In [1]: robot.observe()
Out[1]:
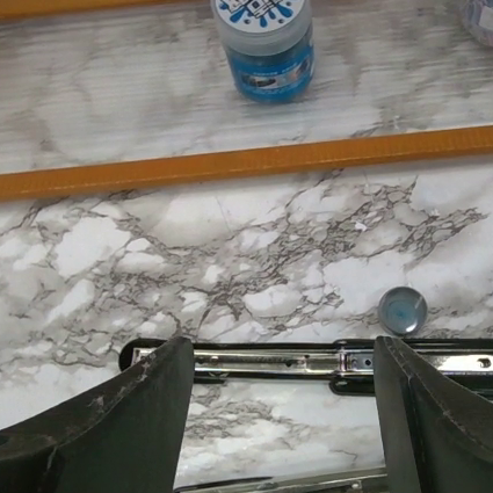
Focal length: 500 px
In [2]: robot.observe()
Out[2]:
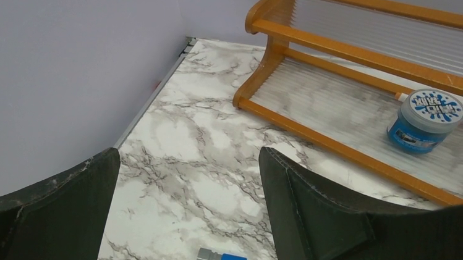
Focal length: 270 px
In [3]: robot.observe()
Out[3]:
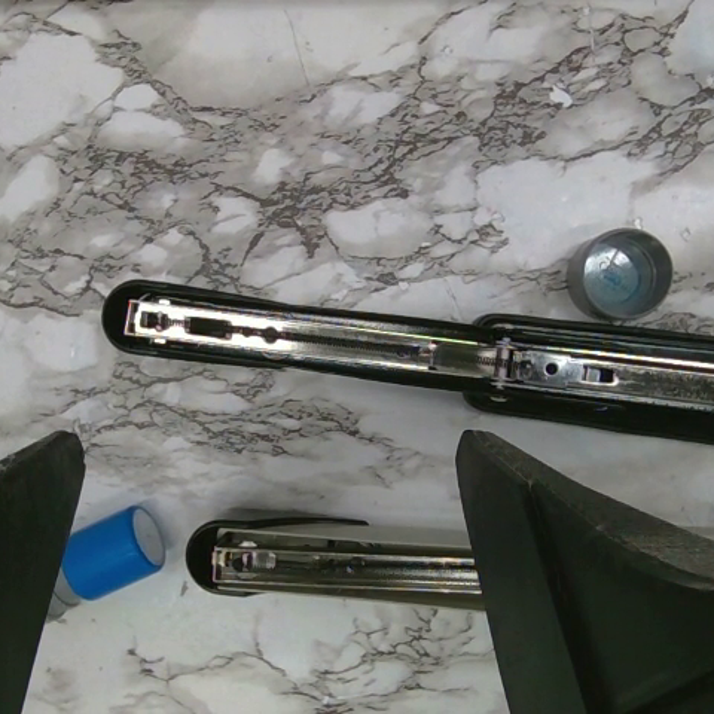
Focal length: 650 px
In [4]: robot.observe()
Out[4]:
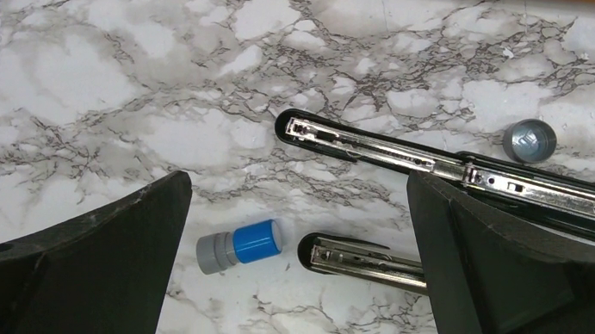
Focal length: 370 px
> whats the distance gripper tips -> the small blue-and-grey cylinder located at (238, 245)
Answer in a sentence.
The straight-line distance between the gripper tips and the small blue-and-grey cylinder located at (238, 245) is 152 millimeters.
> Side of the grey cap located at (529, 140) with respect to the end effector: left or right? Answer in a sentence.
To center on the grey cap located at (529, 140), the arm must translate right.
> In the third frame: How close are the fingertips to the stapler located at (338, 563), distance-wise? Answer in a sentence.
The gap from the gripper tips to the stapler located at (338, 563) is around 97 millimeters.
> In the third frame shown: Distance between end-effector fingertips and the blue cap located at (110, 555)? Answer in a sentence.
From the fingertips, the distance to the blue cap located at (110, 555) comes to 121 millimeters.
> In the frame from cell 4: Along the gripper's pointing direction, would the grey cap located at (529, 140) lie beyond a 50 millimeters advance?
Yes
